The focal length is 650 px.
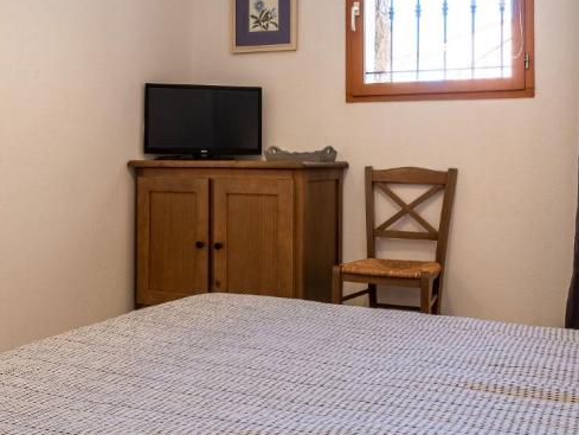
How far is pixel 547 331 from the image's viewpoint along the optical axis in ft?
5.92

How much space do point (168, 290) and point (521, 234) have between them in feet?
5.98

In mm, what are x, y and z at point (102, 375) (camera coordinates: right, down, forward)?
(-405, 343, 1495)

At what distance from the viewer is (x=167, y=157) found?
365 cm

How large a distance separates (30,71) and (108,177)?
2.18ft

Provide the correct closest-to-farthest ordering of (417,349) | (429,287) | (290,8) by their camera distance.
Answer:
(417,349) → (429,287) → (290,8)

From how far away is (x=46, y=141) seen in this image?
302 cm

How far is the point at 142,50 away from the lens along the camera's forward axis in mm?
3552

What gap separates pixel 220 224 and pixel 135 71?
964 mm

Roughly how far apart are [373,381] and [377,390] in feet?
0.19

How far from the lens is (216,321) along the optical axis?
6.35 ft

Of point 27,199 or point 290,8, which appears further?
point 290,8

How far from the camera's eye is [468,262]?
323cm

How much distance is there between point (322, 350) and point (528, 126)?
1.93 meters

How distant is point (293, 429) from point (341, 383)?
0.85 ft

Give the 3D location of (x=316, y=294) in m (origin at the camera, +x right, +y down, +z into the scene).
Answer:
(0.15, 0.39, 3.32)

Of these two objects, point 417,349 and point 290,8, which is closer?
point 417,349

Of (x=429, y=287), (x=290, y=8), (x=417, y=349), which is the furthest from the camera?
(x=290, y=8)

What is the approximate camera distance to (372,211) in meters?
3.36

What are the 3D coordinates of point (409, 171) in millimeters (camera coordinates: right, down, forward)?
(619, -240, 3282)

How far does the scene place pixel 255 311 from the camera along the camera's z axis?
2054 millimetres

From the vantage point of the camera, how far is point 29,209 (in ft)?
9.70

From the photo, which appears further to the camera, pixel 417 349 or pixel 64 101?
pixel 64 101
